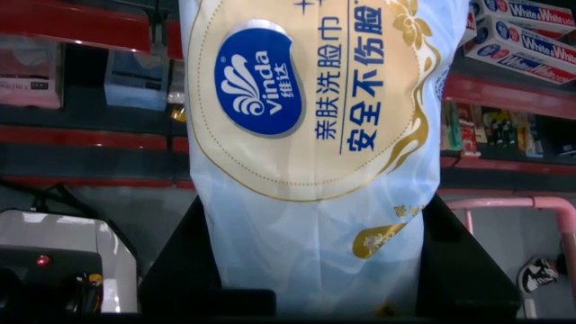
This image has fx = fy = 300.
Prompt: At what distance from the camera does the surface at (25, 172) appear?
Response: 929 mm.

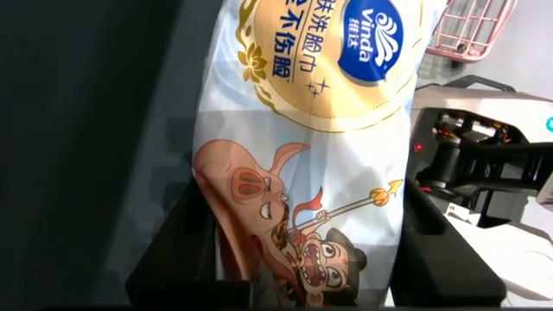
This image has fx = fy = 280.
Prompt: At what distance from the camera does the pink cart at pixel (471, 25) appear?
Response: 1063 mm.

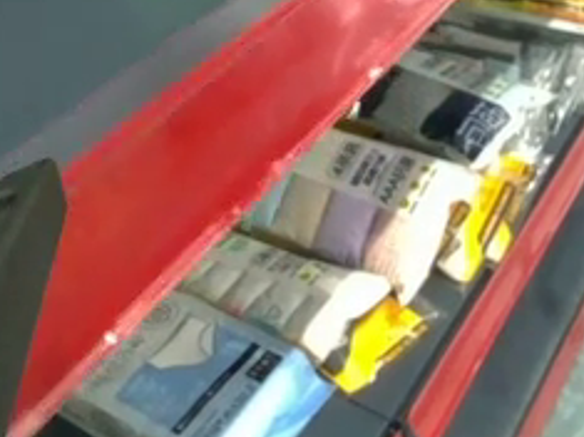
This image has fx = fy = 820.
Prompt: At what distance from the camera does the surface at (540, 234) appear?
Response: 810 mm.

